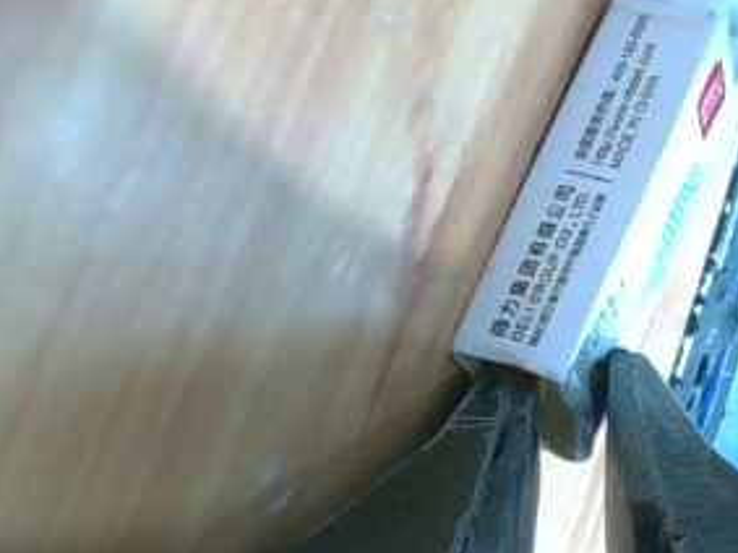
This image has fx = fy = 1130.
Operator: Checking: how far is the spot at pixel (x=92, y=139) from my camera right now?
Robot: 6.5 centimeters
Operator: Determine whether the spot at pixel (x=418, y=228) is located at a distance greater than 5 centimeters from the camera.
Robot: Yes
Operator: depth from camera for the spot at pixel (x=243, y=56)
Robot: 7.6 centimeters
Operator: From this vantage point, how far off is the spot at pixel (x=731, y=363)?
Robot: 39.3 centimeters
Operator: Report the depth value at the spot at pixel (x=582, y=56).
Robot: 14.5 centimeters
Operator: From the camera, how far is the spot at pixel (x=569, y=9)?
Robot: 13.3 centimeters
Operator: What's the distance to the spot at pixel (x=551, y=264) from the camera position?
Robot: 12.8 centimeters
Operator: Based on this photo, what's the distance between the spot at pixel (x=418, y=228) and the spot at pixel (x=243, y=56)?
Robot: 3.8 centimeters
